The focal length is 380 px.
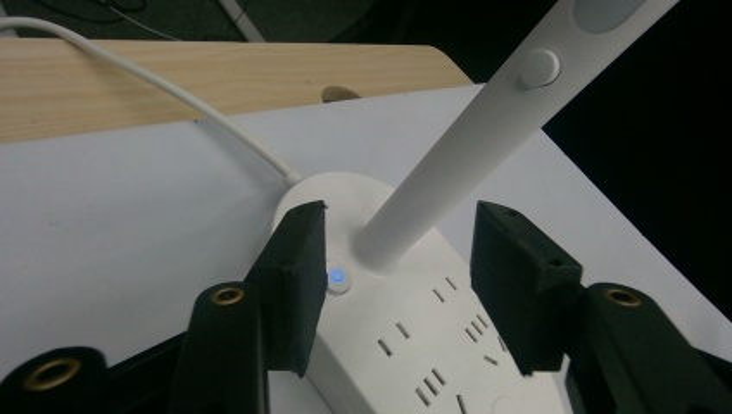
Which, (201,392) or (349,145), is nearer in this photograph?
(201,392)

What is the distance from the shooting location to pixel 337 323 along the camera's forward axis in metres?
0.152

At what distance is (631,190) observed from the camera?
63.7 centimetres

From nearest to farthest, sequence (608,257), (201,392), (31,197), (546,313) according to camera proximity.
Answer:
(201,392), (546,313), (31,197), (608,257)

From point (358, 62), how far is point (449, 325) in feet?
0.982

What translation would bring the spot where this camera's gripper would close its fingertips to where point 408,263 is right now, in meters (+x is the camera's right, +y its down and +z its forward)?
(0.011, 0.020, 0.074)

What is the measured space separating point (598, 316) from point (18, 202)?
20.1 cm

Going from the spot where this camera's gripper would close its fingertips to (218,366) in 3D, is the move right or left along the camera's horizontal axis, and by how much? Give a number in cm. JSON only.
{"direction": "left", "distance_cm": 3.1}

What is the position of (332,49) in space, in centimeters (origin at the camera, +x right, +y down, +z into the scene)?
(-3.4, -16.1, 38.0)

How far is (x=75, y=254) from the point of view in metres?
0.149

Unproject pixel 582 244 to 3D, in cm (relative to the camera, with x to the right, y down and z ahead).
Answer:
(20.1, 3.4, 34.6)

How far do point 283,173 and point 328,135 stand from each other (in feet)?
0.231

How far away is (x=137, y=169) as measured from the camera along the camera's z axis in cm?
18.2

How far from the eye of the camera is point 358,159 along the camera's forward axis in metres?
0.266

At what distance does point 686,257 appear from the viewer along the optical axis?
59.4 cm

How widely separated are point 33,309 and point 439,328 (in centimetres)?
16.0

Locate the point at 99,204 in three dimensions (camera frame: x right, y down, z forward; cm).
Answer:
(-11.8, -0.1, 16.5)

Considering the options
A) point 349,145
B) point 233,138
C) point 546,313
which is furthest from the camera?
point 349,145

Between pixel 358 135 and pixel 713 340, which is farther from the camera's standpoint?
pixel 713 340

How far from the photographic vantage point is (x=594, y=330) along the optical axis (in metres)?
0.062

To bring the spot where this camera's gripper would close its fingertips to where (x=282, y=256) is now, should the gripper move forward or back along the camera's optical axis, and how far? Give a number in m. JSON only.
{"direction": "back", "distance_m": 0.036}

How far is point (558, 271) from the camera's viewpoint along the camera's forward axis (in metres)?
0.071

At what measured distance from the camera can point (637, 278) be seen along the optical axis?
0.358 m

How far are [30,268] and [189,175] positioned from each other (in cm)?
7.5

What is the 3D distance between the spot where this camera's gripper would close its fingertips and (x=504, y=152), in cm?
4.4

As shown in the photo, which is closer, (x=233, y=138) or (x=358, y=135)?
(x=233, y=138)

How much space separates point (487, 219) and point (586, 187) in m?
0.399
